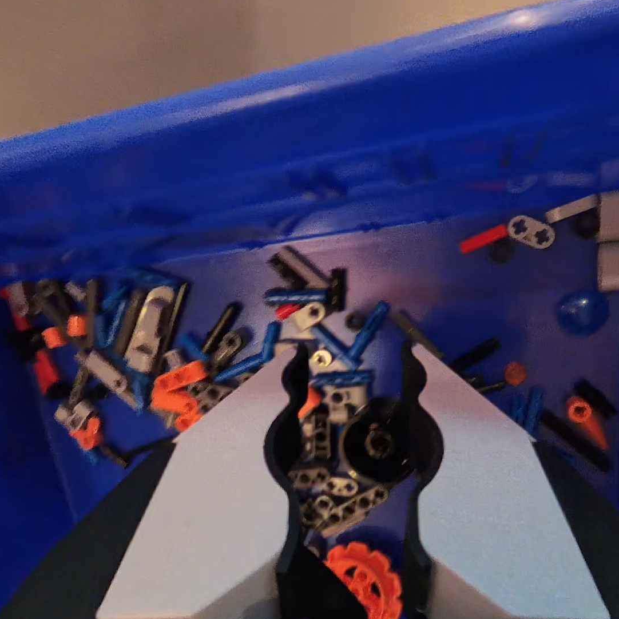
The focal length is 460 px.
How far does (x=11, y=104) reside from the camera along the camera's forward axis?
0.734ft

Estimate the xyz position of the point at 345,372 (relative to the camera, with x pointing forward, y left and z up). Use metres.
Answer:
(0.183, -0.015, -0.027)

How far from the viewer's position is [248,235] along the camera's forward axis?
6.60 inches

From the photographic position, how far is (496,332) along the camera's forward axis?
0.16 metres

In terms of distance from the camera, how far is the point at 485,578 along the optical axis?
0.06 meters

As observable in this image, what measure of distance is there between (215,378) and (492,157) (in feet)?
0.46

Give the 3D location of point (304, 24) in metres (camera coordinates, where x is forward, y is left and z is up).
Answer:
(0.181, 0.000, 0.094)

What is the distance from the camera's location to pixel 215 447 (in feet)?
0.30

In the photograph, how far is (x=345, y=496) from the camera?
188 millimetres

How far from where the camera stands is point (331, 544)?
195 millimetres

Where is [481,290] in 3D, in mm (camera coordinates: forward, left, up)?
(164, -62, 5)

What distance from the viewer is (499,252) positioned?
0.527 ft

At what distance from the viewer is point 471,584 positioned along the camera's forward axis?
58mm

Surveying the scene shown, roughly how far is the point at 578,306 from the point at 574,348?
0.049ft
